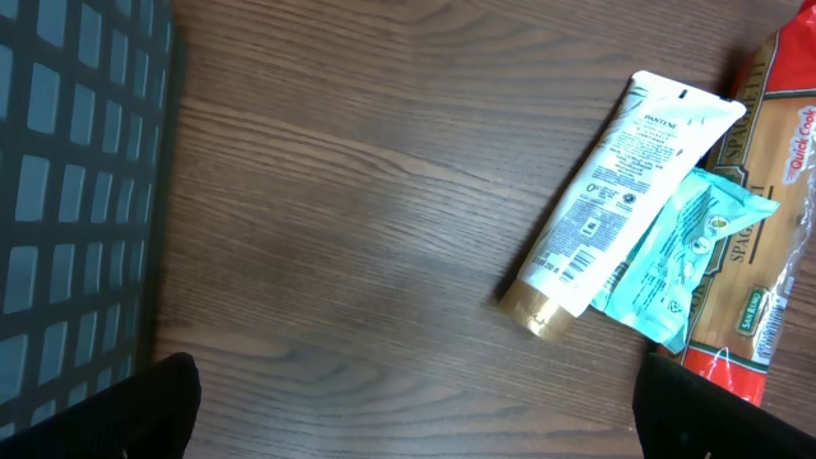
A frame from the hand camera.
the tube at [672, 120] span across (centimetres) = 5.9
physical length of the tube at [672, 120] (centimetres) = 20.8
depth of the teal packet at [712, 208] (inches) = 10.9
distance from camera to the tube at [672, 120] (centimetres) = 28.7
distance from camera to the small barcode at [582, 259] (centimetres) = 27.2
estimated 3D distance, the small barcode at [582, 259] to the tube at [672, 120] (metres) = 0.120
